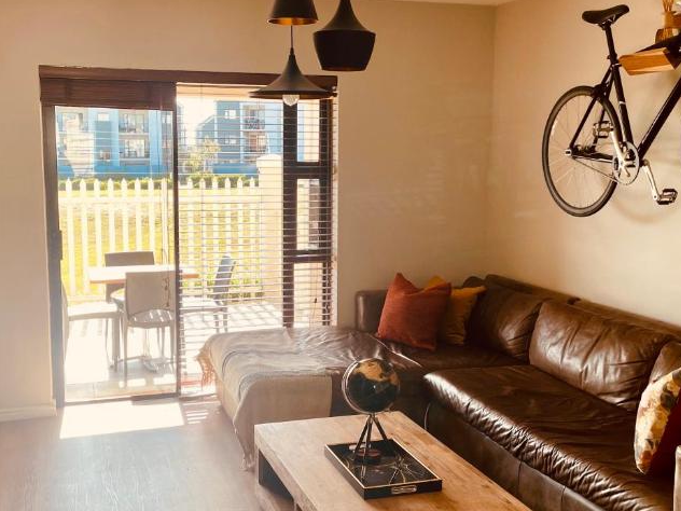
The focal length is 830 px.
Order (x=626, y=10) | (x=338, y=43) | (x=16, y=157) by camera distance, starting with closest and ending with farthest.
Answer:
1. (x=338, y=43)
2. (x=626, y=10)
3. (x=16, y=157)

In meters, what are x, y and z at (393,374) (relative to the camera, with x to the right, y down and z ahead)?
(0.20, 0.45, 3.10)

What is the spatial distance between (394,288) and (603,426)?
1924mm

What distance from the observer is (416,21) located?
547cm

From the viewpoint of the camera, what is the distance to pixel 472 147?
568 cm

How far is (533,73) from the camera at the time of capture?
5.21m

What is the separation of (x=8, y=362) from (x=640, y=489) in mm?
3596

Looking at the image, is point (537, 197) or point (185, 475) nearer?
point (185, 475)

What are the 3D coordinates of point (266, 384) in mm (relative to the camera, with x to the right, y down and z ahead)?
(-376, 655, 4194)

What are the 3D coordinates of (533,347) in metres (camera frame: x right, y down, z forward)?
(1.06, 0.51, 4.57)

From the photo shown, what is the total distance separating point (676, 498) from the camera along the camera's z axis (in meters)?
2.62

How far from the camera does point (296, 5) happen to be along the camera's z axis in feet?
9.63

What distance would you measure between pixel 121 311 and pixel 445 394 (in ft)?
7.35

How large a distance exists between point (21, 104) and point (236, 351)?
6.15 feet

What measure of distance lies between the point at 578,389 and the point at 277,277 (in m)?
2.16

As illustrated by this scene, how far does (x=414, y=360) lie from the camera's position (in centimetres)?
467

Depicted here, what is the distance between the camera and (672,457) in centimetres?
297

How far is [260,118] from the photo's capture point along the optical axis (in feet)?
17.3

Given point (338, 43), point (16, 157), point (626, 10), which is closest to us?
point (338, 43)

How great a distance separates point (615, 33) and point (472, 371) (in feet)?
6.42

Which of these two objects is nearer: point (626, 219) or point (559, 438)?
point (559, 438)

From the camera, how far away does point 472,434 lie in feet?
13.0

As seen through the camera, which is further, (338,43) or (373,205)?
(373,205)
